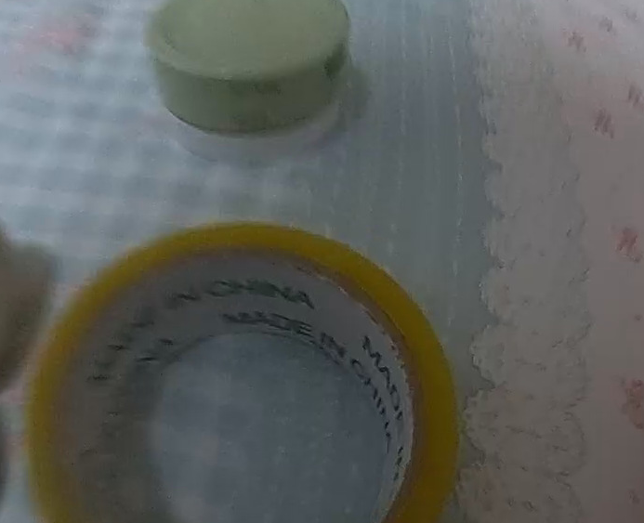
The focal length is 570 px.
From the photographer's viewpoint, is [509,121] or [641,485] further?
[509,121]

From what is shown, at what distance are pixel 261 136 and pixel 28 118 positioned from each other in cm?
10.0

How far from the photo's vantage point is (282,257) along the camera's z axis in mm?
142

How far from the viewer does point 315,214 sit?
18.5cm

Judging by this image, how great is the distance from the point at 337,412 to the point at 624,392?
0.09 m

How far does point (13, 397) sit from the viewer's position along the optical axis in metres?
0.15

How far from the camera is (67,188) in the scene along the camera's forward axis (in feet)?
0.62

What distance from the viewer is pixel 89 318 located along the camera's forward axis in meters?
0.13

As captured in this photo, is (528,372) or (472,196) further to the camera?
(472,196)

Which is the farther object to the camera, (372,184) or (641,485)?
(372,184)

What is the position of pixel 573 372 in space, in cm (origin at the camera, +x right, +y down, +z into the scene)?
(7.7, 3.0, 15.9)

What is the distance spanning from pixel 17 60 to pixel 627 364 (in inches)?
10.99

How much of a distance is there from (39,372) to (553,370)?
142mm

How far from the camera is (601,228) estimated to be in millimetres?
190

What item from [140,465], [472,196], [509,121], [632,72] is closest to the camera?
[140,465]

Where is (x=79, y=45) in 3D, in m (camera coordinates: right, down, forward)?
(-0.106, -0.107, 0.236)

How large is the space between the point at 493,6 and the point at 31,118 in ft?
0.72

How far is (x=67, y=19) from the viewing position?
0.25 m

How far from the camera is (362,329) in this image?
13.9cm

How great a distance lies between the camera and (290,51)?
0.18m

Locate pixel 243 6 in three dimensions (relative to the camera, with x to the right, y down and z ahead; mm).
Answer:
(-25, -94, 193)

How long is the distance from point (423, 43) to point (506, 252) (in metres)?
0.11

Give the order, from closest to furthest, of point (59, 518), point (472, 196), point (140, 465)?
point (59, 518), point (140, 465), point (472, 196)
